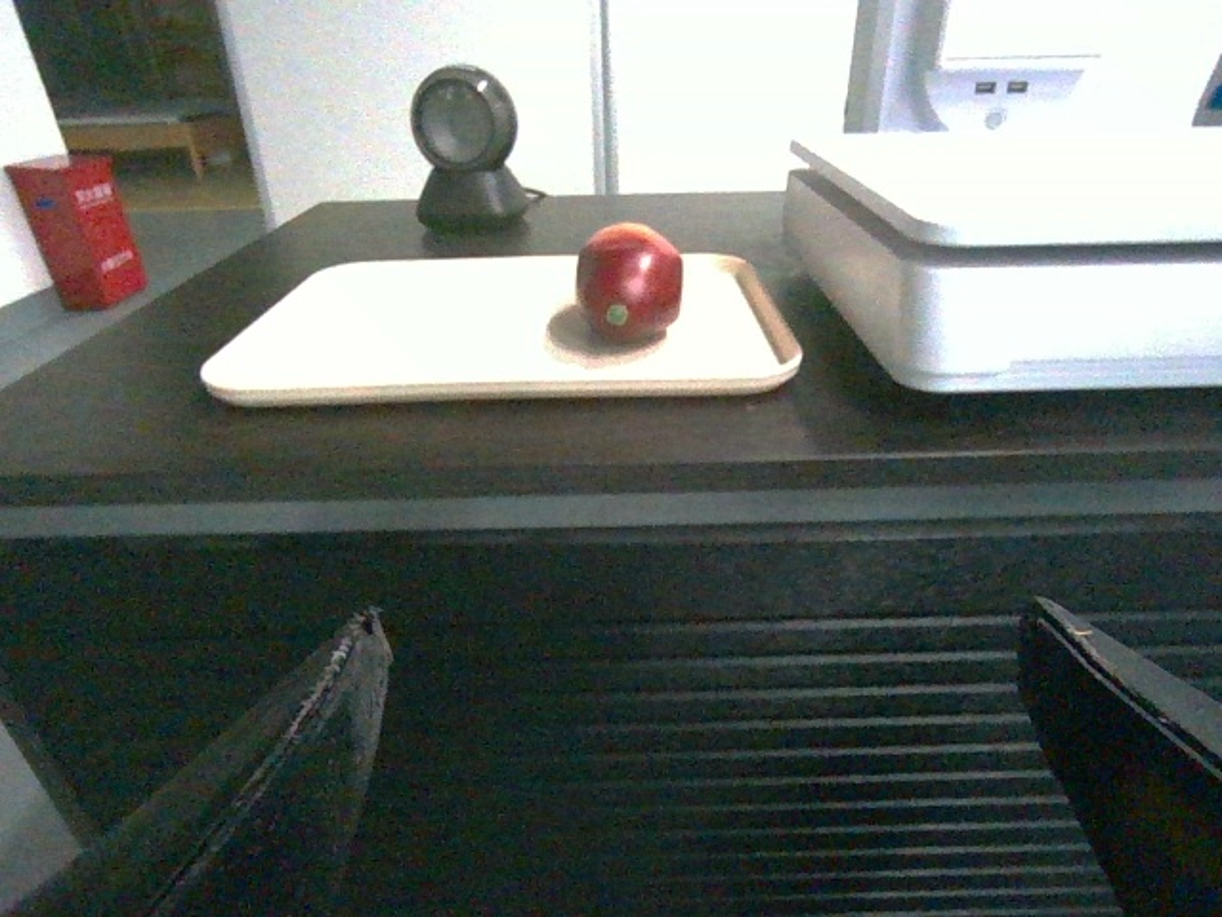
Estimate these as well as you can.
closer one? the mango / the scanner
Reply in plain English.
The mango.
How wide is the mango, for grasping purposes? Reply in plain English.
I'd estimate 5.7 centimetres.
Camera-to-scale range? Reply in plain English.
Roughly 30.8 centimetres from the viewpoint.
